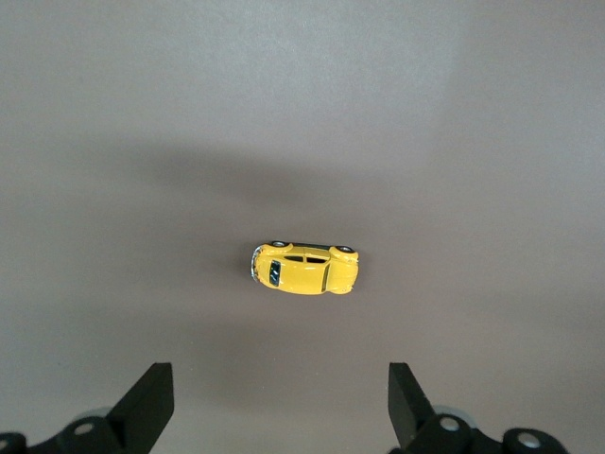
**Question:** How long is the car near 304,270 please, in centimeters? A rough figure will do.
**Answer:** 11 cm.

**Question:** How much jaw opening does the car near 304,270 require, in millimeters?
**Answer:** 50 mm.

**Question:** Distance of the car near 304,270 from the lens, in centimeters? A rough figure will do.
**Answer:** 35 cm.

